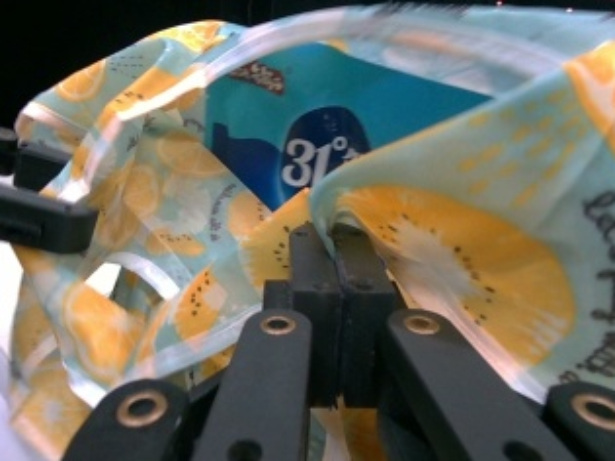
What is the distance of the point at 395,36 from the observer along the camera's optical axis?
0.501ft

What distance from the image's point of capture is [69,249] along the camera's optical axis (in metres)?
0.166

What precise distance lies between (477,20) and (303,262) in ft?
0.286

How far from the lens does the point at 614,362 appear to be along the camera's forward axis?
0.093 meters

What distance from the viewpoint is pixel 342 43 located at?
16.5 centimetres

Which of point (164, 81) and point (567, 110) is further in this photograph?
point (164, 81)

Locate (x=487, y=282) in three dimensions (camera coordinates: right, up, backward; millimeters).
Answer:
(41, -12, -99)

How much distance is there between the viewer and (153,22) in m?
1.390

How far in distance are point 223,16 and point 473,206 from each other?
160.3 centimetres

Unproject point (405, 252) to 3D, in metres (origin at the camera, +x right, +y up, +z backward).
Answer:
(0.023, -0.005, -0.104)

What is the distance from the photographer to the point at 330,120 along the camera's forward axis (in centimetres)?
18.2

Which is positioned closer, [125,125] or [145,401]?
[145,401]

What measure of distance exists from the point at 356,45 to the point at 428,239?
3.79 inches

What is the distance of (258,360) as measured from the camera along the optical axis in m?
0.063

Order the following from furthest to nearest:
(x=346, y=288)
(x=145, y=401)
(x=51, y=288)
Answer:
1. (x=51, y=288)
2. (x=346, y=288)
3. (x=145, y=401)

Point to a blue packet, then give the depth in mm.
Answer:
(315,133), 188 mm

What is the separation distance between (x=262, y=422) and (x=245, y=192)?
164 millimetres

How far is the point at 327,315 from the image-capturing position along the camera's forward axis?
0.081 m
